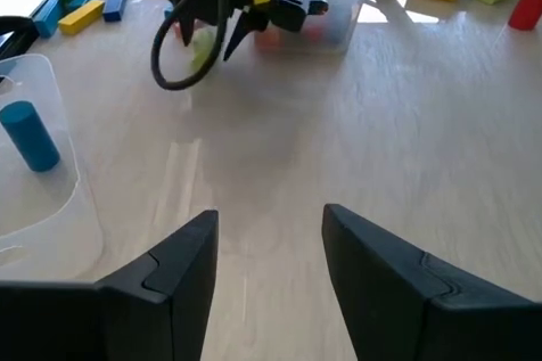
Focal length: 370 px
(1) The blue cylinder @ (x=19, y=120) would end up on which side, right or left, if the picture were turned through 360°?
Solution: left
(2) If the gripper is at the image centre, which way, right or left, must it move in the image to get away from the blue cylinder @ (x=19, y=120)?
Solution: right
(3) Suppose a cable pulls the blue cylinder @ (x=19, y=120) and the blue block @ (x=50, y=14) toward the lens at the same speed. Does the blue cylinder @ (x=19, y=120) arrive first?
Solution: yes
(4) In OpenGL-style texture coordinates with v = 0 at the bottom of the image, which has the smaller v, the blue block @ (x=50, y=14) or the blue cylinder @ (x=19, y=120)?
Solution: the blue cylinder
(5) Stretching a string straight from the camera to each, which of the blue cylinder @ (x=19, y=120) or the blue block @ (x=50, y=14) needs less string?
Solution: the blue cylinder
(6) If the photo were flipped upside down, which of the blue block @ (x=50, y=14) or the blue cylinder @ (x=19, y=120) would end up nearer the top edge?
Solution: the blue cylinder
